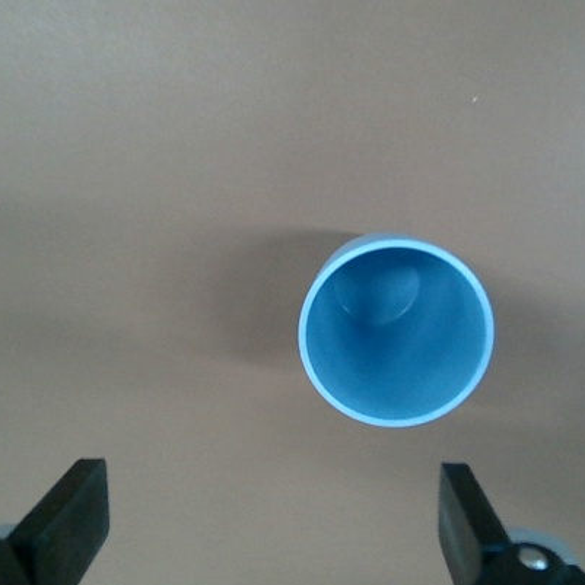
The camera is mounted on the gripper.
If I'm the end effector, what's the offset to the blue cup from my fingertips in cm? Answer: right: 6.1, up: 1.3, forward: 17.3
